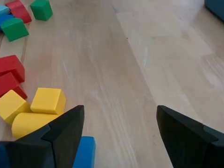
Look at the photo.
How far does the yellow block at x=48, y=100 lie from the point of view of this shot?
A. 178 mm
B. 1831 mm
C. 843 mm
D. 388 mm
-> A. 178 mm
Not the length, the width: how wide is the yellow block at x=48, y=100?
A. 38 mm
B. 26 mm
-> A. 38 mm
